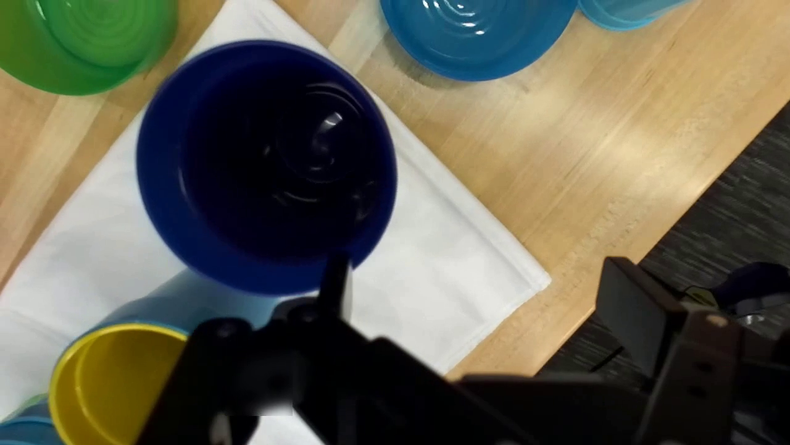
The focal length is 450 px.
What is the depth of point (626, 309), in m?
0.141
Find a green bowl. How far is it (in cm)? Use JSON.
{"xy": [92, 31], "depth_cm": 30.4}
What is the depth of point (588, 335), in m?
1.465
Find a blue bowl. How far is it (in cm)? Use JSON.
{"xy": [475, 43], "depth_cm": 31.2}
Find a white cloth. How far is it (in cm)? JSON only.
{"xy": [444, 266], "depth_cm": 35.5}
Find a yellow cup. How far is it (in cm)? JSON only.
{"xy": [124, 376], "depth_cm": 24.3}
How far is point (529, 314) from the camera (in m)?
0.371
